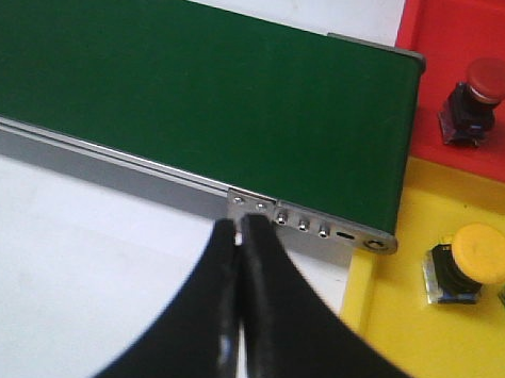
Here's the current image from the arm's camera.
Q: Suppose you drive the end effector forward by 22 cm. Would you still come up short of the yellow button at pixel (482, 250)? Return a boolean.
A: False
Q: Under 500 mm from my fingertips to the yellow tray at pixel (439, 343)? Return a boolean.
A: True
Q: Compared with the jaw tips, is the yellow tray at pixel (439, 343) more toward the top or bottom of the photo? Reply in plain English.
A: The yellow tray at pixel (439, 343) is nearer the bottom of the photo than the jaw tips.
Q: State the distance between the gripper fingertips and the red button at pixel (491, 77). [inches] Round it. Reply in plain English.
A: Distance from the claw tips to the red button at pixel (491, 77) is estimated at 13 in.
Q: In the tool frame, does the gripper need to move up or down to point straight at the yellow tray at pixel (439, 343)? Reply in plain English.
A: To aim directly at the yellow tray at pixel (439, 343), the end effector must shift, in its own frame, down.
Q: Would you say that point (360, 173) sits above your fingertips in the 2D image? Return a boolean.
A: True.
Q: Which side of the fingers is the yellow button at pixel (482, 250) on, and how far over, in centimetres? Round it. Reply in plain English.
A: The lateral shift required before the jaws line up with the yellow button at pixel (482, 250) is 14 cm to the right.
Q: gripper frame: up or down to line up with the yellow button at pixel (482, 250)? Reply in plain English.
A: In the gripper frame, the vertical direction toward the yellow button at pixel (482, 250) is down.
